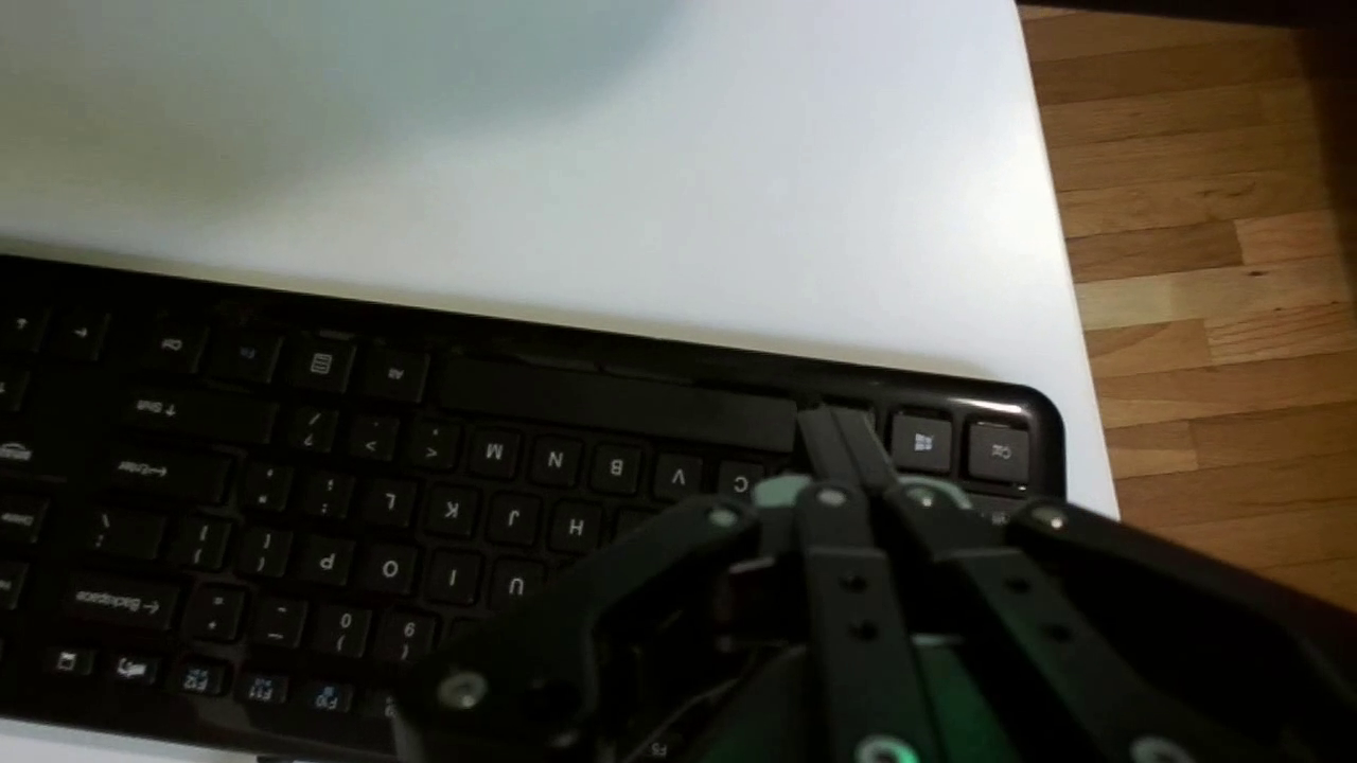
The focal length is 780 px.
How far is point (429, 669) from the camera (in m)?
0.09
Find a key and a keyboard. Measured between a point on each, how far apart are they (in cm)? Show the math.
Key: pixel (214, 610), depth ~ 22.6 cm
Keyboard: pixel (313, 473), depth ~ 23.5 cm
Difference across the image ~ 4.6 cm
Depth difference = 23.5 - 22.6 = 0.9 cm
Total distance = sqrt(difference across the image**2 + depth difference**2) = sqrt(4.6**2 + 0.9**2) = 4.7 cm
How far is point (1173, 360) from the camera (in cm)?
98.7
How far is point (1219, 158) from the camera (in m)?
1.03
